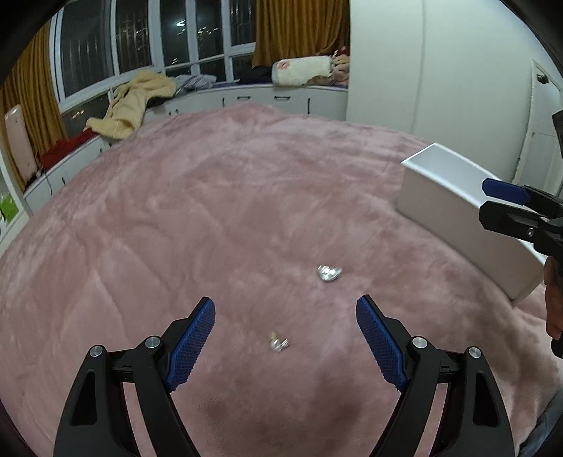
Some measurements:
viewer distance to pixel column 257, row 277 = 25 centimetres.
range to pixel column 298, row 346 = 20 centimetres.
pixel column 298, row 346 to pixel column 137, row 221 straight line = 30 centimetres.
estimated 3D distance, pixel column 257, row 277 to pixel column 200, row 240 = 10 centimetres.
